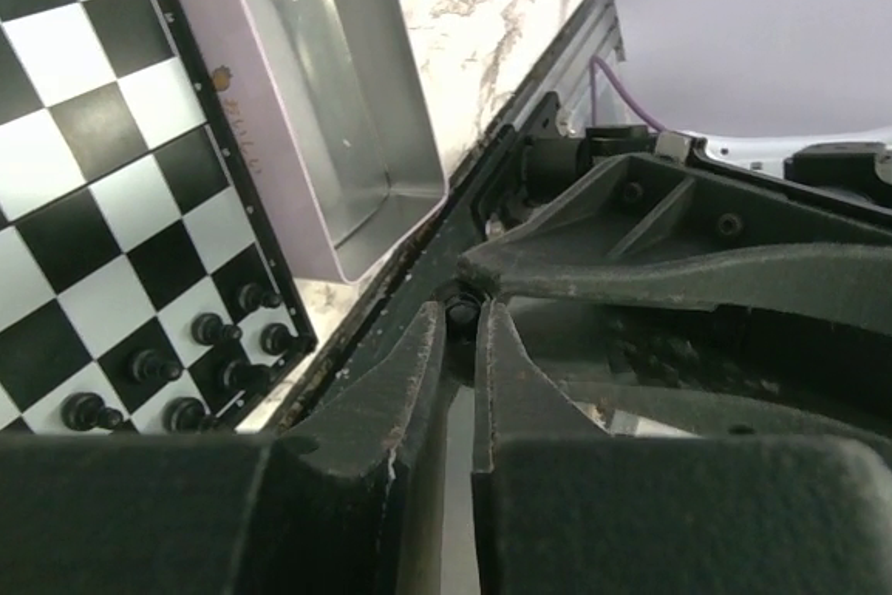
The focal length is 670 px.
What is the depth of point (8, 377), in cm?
24.2
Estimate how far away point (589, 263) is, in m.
0.16
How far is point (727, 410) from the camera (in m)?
0.17
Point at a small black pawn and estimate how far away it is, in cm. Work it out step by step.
Location: (84, 410)
Edges: (61, 411), (119, 411)
Span in pixels = 119 − 61 = 58 px
Actual span ≈ 2.2 cm
Depth = focal length × actual span ÷ span in pixels = 670 × 2.2 ÷ 58 = 25.4 cm
